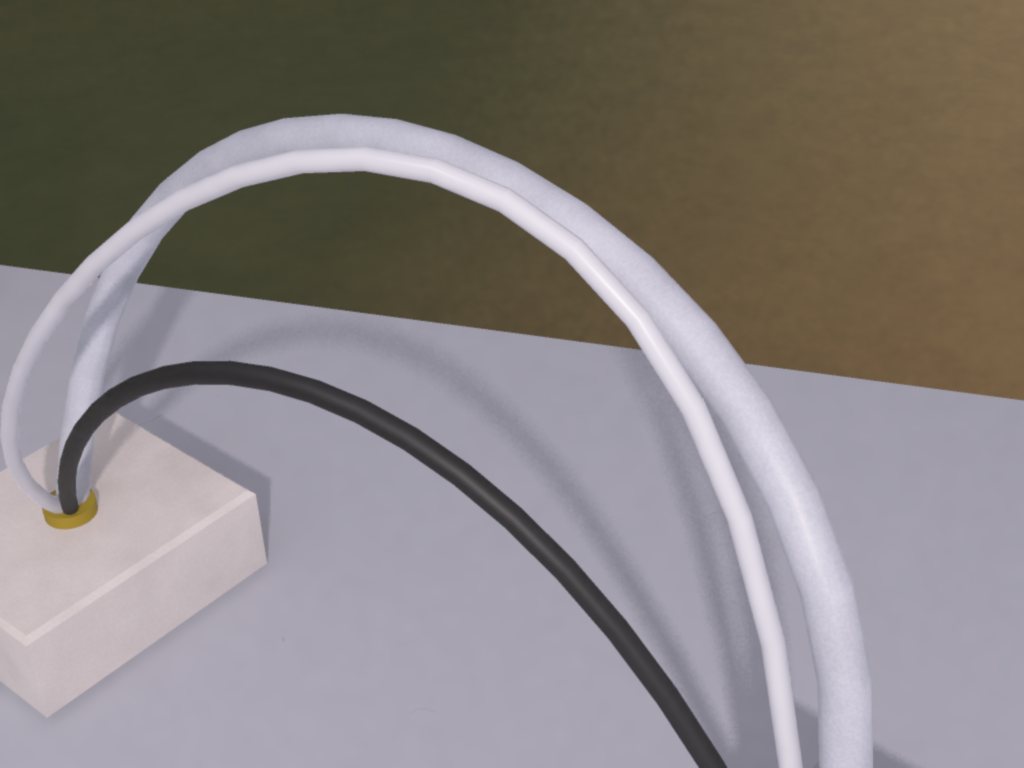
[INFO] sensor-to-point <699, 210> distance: 8.0 feet
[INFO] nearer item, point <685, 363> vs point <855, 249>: point <685, 363>
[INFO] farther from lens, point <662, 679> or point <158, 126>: point <158, 126>
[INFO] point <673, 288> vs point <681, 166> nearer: point <673, 288>
